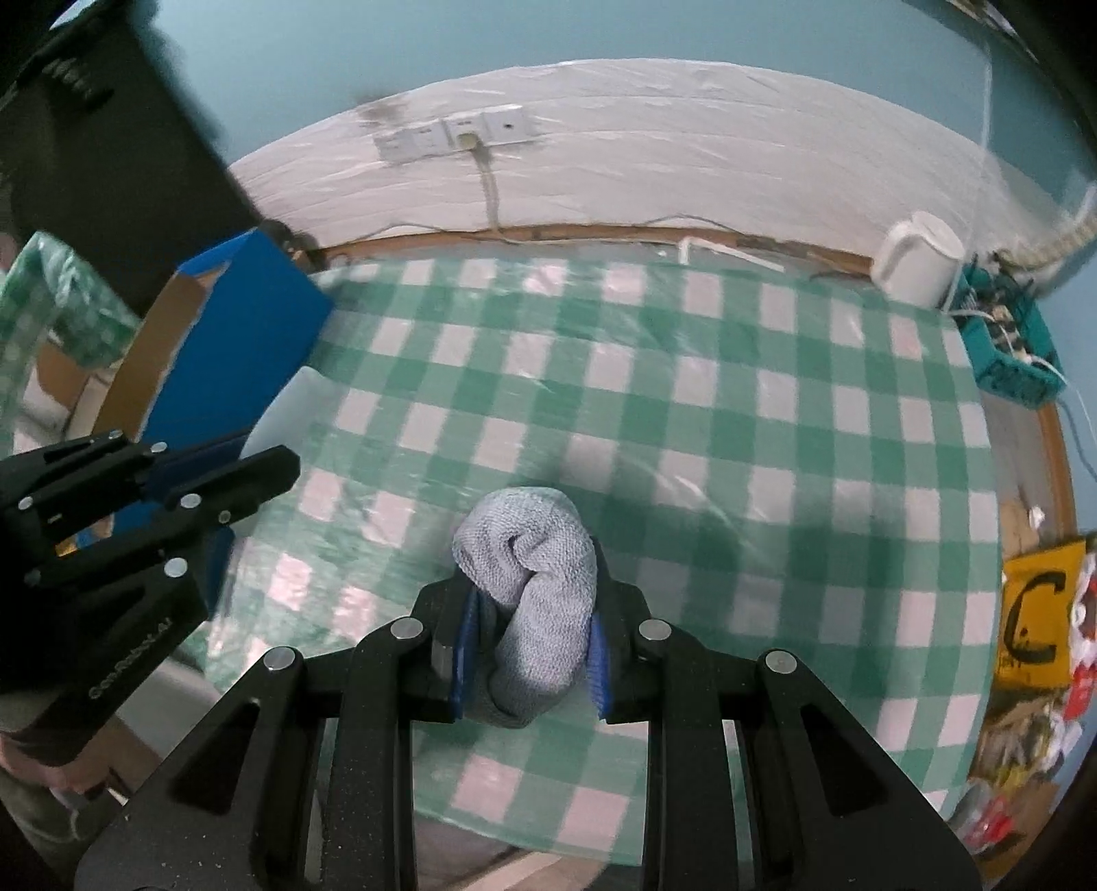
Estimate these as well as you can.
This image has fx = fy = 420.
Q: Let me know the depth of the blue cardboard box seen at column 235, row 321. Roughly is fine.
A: 25 centimeters
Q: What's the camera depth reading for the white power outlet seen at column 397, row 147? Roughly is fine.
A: 70 centimeters
